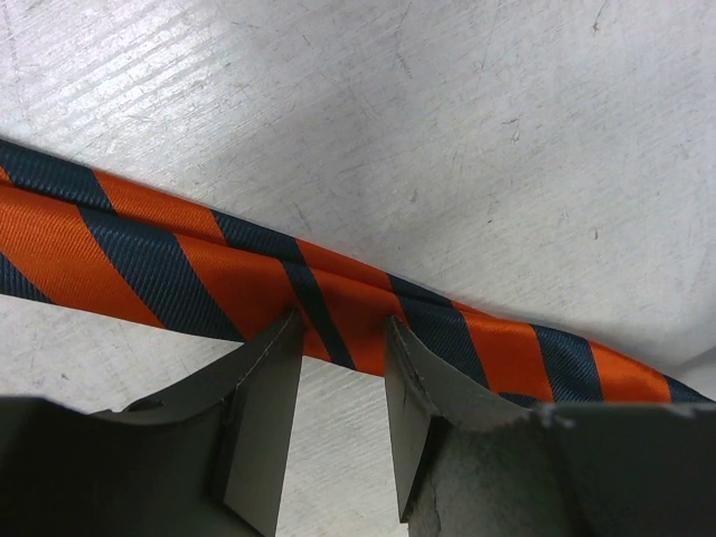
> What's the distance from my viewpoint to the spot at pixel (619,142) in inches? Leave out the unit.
5.7
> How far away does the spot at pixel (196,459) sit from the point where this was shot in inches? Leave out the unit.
2.2
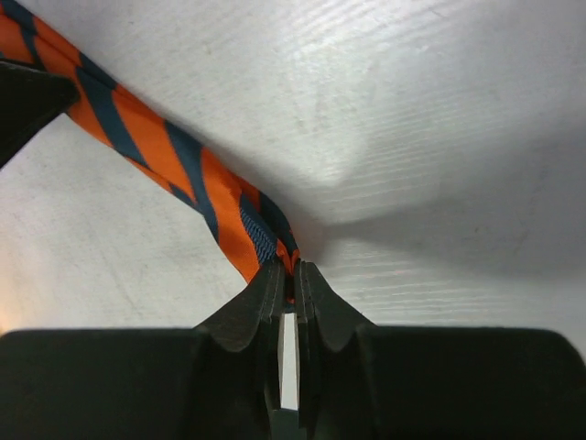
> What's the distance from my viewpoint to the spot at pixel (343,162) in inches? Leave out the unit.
5.8
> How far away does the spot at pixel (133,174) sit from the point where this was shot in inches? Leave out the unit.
8.2
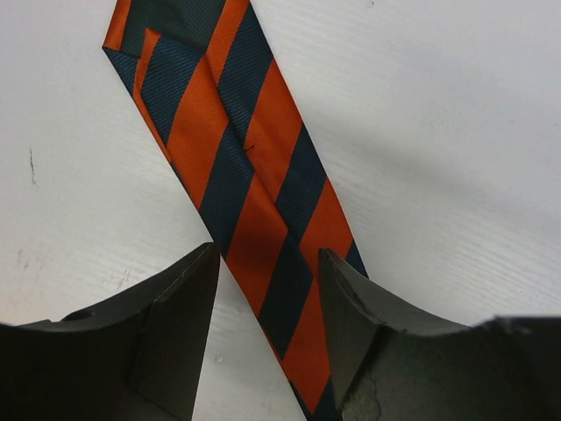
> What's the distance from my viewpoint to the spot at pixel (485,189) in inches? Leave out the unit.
6.6
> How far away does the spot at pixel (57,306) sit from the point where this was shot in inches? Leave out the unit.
6.9
